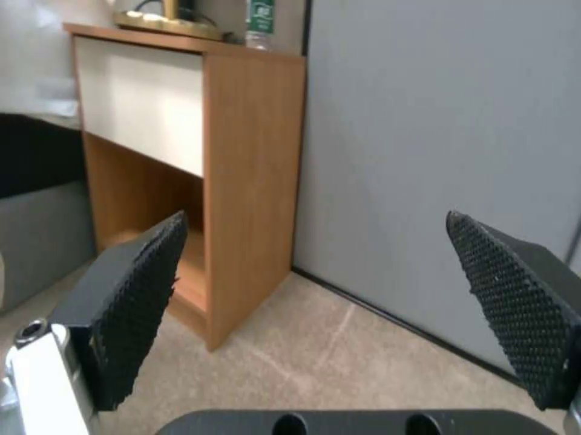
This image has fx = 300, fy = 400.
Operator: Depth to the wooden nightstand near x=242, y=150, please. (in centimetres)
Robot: About 58 centimetres.
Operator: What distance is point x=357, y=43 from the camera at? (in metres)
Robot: Point x=357, y=43 sits about 0.64 metres away.
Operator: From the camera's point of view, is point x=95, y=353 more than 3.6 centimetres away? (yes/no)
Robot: Yes.
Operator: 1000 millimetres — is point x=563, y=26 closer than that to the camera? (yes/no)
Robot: Yes.
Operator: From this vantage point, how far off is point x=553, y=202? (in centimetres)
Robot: 54 centimetres.
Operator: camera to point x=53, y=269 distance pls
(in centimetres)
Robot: Around 70 centimetres.
